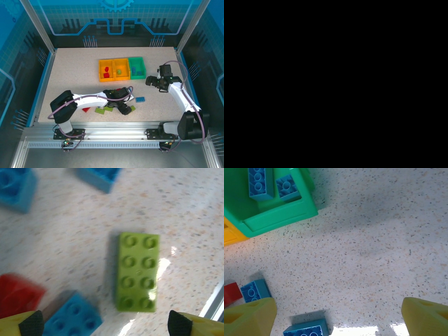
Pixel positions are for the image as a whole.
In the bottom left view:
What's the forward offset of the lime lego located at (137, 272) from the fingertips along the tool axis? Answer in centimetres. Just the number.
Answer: 4
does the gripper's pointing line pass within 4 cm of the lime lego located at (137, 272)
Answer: Yes.
